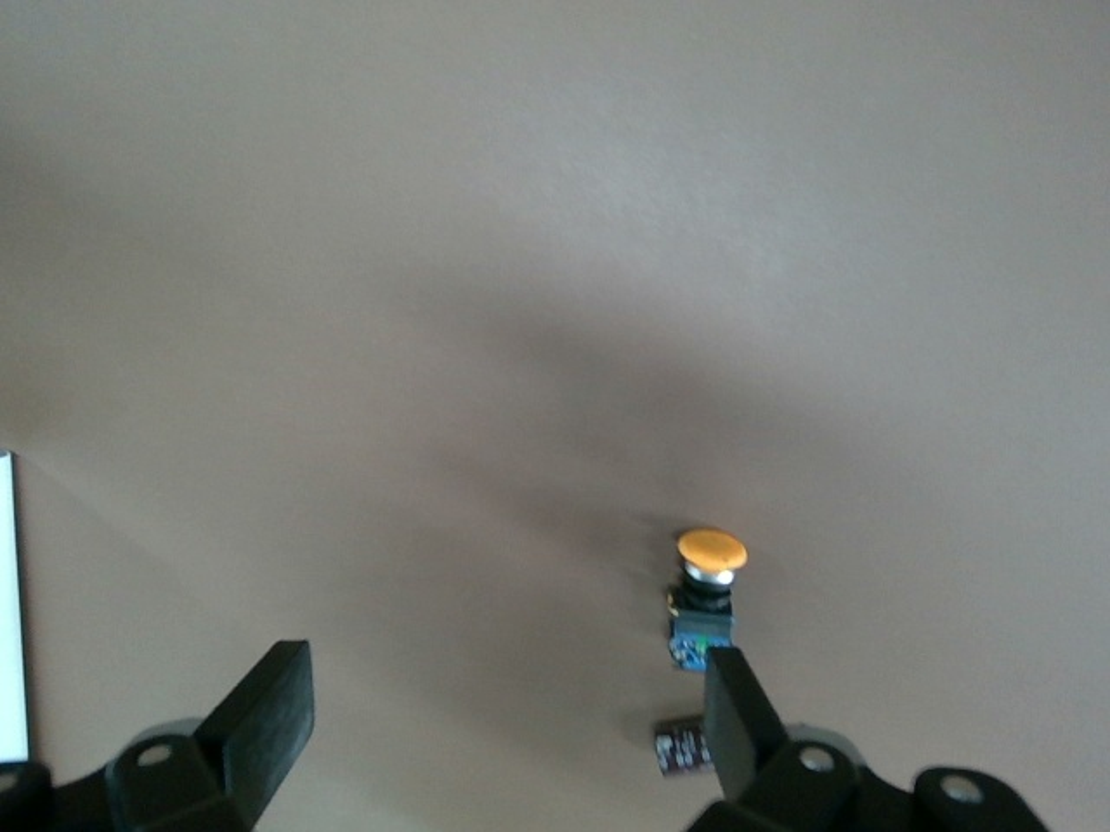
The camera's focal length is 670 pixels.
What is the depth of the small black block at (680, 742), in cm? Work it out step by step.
True size ≈ 3.2 cm
Edges: (676, 719), (686, 771)
Size in pixels = √((686 - 676)² + (771 - 719)²) = 53 px
Depth = focal length × true size / size in pixels = 670 × 3.2 / 53 = 40.5 cm
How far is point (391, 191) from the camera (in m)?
0.388
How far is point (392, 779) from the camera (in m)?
0.484
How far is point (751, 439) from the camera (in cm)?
39.2
